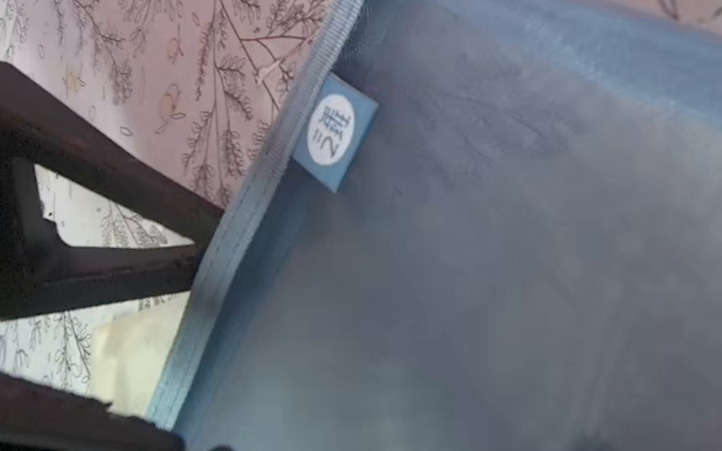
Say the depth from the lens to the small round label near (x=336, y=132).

The small round label near (x=336, y=132) sits about 13.9 cm away.

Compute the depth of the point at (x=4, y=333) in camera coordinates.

Depth: 30.2 cm.

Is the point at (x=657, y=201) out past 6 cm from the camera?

yes

